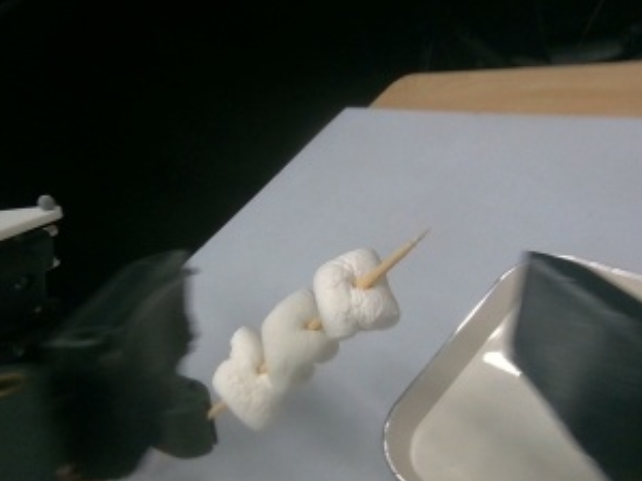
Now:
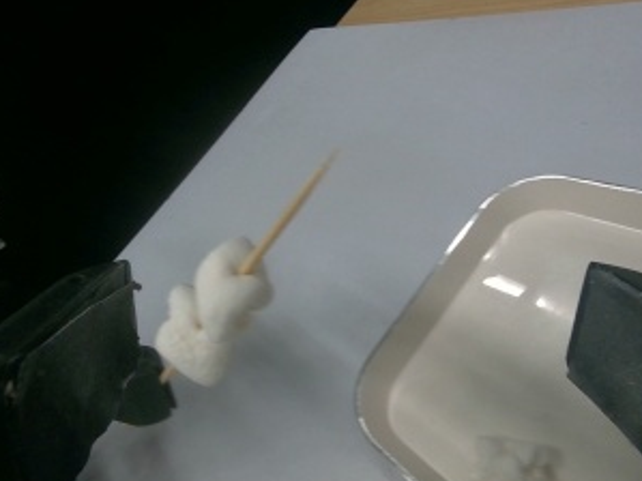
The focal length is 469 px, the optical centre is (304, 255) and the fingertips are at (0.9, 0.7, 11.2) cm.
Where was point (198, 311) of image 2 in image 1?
[261, 357]
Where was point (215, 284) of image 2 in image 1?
[283, 335]
